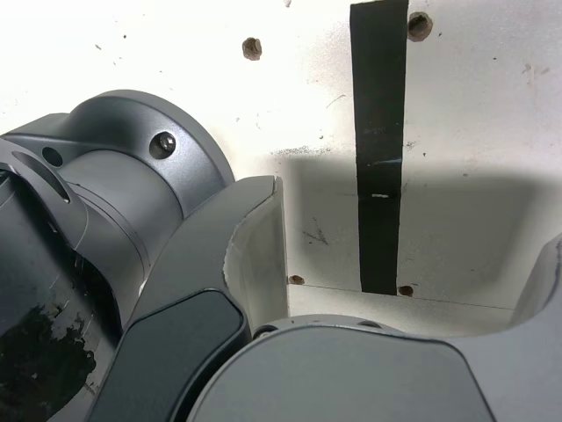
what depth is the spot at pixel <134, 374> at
approx. 6.1 cm
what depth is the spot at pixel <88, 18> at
approx. 15.4 cm
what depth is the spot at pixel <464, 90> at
approx. 12.8 cm
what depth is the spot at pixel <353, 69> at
approx. 13.5 cm
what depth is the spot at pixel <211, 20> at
approx. 13.9 cm
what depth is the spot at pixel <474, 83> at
approx. 12.6 cm
